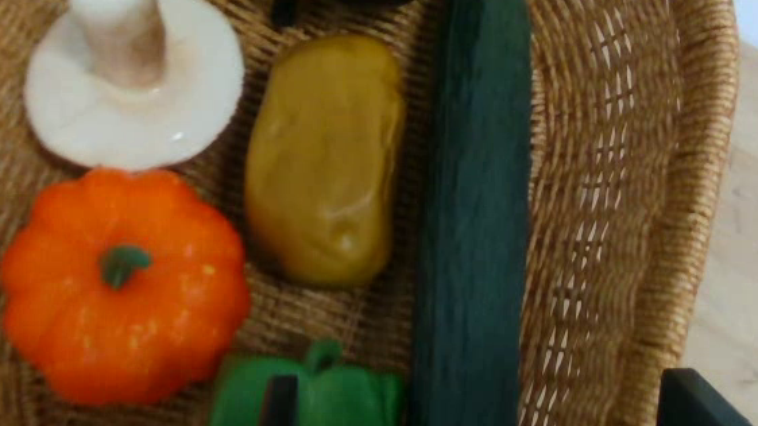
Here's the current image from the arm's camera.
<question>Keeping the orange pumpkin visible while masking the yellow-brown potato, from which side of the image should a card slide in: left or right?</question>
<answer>right</answer>
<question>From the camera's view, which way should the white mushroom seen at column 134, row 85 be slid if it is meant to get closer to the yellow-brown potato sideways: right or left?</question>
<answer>right</answer>
